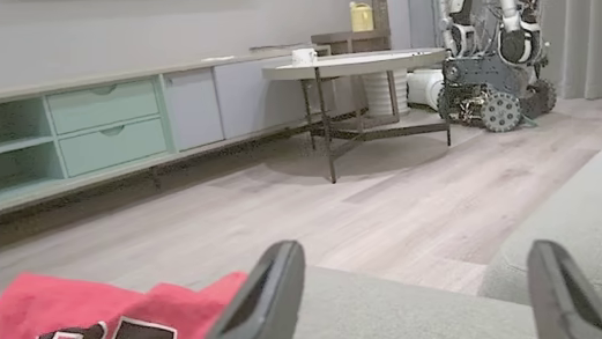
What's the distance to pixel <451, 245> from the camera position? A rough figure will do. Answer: Approx. 149 cm.
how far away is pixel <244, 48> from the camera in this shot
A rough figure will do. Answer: Approx. 305 cm.
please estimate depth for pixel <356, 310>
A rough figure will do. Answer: Approx. 47 cm.
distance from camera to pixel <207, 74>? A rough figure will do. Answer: Approx. 253 cm.
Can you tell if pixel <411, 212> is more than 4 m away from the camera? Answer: No.
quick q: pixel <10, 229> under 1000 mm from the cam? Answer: No.
